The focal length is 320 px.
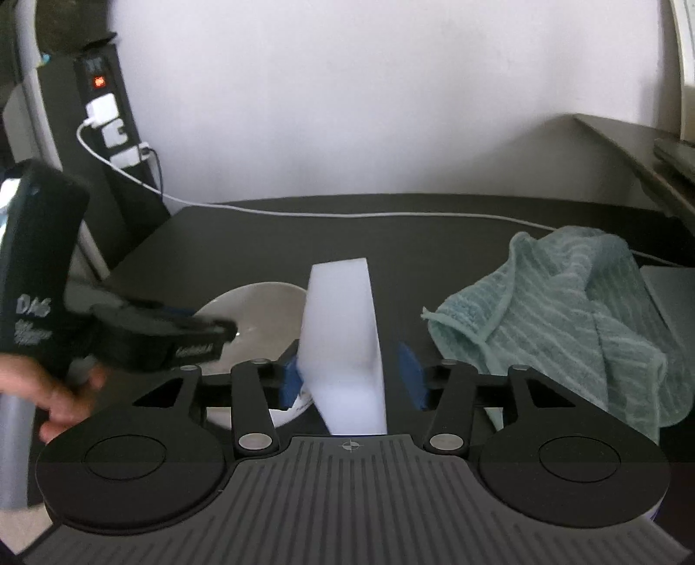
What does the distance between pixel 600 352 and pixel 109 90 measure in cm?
92.1

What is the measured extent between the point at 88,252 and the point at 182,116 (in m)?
0.363

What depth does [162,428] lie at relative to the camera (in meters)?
0.055

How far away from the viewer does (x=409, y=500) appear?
0.042 meters

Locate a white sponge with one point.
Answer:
(345, 343)

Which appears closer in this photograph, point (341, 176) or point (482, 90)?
point (482, 90)

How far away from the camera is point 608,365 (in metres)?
0.178

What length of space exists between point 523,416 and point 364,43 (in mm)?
486

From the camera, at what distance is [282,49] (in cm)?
40.9

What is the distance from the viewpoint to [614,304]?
0.231 meters

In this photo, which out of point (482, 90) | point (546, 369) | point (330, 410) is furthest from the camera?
point (482, 90)

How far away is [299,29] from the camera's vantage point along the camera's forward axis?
38.1 cm

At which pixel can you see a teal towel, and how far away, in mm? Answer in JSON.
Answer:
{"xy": [573, 317], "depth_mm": 219}

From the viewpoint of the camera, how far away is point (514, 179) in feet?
1.459

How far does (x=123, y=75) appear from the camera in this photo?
48.5 cm

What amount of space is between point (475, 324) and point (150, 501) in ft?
0.826

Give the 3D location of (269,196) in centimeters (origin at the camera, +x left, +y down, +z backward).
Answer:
(16.3, -15.5, -59.6)

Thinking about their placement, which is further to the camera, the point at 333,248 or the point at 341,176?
the point at 341,176

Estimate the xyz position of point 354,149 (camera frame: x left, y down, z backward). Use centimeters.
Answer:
(-0.2, -20.6, -49.6)
